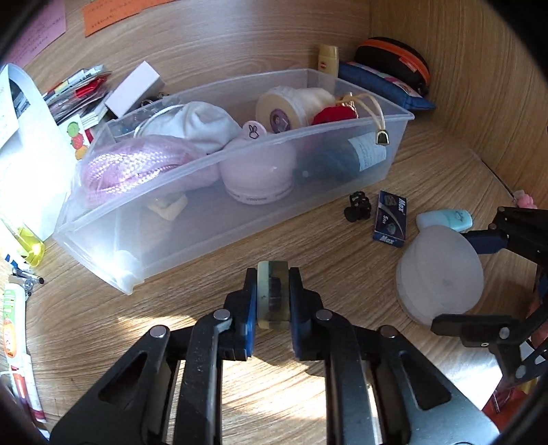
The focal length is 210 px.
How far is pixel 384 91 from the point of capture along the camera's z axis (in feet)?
0.817

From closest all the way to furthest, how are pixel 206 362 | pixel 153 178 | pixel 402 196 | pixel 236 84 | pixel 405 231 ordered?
pixel 206 362 → pixel 153 178 → pixel 405 231 → pixel 402 196 → pixel 236 84

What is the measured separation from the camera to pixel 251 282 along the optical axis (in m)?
0.105

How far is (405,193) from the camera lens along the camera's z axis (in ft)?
0.577

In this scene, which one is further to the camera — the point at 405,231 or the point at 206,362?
the point at 405,231

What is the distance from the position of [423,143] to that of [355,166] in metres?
0.195

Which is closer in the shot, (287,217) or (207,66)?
(287,217)

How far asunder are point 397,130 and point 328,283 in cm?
12.9

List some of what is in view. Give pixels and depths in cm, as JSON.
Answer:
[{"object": "counter", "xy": [192, 308], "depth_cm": 12.1}, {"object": "bin", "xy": [192, 236], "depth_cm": 12.4}, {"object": "block", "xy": [273, 291], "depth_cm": 10.3}]

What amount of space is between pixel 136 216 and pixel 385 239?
162 mm

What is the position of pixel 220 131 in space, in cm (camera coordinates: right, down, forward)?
(-4.2, -7.0, 14.8)

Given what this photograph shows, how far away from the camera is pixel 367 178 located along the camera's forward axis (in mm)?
172

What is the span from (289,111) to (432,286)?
168 millimetres

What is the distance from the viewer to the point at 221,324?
0.073m

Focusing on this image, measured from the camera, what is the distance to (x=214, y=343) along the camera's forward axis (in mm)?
63

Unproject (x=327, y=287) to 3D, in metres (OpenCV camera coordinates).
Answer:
(0.034, 0.042, 0.127)

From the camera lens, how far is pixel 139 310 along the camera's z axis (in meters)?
0.118

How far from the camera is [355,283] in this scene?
12.7cm
